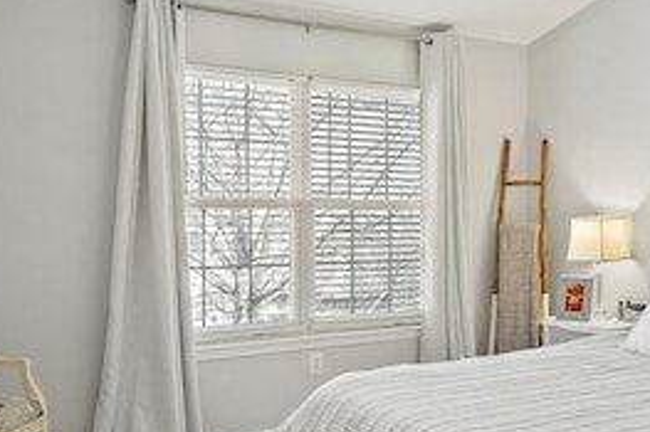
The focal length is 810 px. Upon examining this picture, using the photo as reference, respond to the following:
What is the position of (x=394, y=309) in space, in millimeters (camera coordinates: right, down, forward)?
(433, 567, 4880)

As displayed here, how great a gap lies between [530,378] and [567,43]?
263 centimetres

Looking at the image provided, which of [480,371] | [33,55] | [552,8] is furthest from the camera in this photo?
[552,8]

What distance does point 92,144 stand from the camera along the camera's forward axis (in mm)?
4058

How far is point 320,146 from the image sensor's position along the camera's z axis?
4643 millimetres

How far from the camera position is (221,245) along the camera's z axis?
14.5 ft

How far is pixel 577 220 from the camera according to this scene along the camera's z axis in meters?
4.43

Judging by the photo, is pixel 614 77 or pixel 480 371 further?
pixel 614 77

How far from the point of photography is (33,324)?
13.0 feet

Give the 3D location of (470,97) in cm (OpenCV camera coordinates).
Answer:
(93, -75, 501)

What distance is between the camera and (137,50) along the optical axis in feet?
13.1

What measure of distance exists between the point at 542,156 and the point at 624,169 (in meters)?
0.68

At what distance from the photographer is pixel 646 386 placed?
286cm

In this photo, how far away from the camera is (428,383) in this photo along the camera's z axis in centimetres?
291

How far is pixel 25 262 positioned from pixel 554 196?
3028mm

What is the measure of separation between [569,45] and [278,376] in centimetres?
264

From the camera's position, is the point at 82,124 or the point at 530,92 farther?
the point at 530,92

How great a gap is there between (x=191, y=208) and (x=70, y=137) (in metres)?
0.69

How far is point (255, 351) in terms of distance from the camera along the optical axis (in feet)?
14.6

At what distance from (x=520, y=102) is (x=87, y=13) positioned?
8.78 feet

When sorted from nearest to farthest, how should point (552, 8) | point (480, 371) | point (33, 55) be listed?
point (480, 371), point (33, 55), point (552, 8)

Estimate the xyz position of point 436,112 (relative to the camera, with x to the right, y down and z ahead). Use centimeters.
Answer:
(68, -62, 476)
